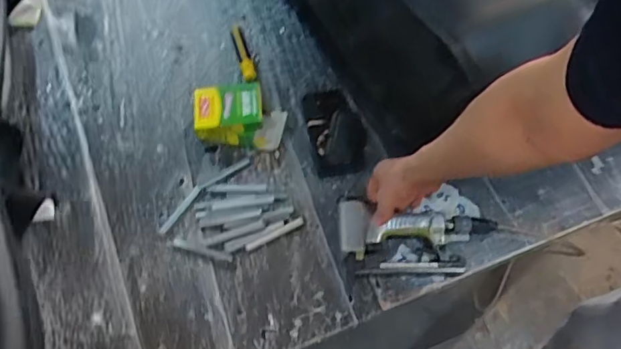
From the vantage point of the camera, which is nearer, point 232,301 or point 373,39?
point 232,301

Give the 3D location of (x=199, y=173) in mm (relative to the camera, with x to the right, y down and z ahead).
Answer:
(-188, -2, 900)

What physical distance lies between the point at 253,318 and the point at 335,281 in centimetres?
13.6

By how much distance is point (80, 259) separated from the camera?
850mm

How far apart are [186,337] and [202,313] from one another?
0.042m

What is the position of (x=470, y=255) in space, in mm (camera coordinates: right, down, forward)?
(251, 128, 835)

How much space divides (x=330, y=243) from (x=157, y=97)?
1.362 feet

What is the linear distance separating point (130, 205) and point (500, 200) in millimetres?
612

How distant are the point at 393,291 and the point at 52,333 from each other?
522 millimetres

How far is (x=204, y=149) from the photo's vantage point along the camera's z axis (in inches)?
36.19

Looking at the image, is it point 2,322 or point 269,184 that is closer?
point 2,322

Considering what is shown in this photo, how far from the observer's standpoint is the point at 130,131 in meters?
0.934

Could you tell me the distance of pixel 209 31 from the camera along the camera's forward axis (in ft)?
3.260

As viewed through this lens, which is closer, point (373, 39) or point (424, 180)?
point (424, 180)

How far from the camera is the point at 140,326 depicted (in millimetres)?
802

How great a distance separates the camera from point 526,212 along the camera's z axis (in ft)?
2.854

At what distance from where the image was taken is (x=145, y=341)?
0.793m

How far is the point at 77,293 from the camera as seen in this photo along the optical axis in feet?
2.707

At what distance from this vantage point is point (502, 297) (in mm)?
1314

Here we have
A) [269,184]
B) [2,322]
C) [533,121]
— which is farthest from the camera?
[269,184]

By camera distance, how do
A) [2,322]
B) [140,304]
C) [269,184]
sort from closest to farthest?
[2,322] → [140,304] → [269,184]

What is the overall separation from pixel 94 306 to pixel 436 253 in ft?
1.762

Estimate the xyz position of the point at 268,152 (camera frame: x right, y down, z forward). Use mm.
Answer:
(-73, -37, 917)
